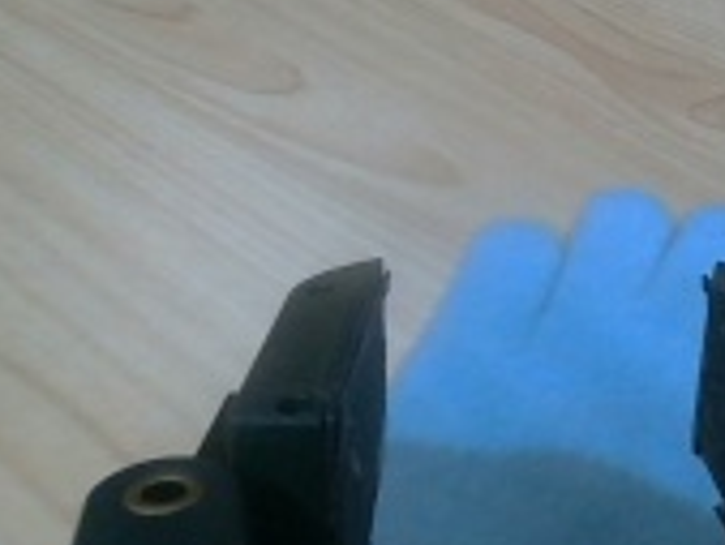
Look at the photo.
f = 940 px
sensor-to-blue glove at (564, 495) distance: 16.1 centimeters
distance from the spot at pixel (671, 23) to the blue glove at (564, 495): 14.4 centimeters
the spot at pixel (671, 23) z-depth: 24.6 centimeters
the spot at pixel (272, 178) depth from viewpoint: 22.5 centimeters
